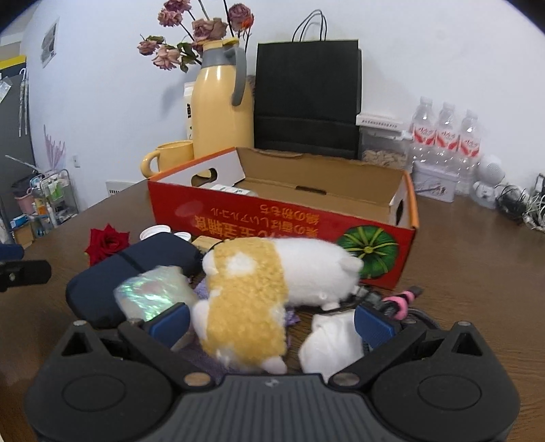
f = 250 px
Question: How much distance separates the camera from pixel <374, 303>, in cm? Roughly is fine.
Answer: 18 centimetres

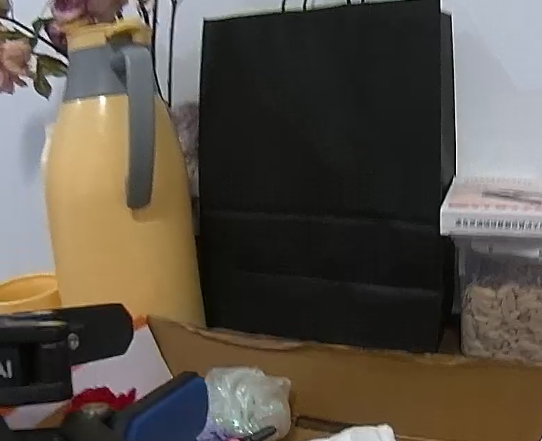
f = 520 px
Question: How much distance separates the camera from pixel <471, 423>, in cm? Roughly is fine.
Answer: 31 centimetres

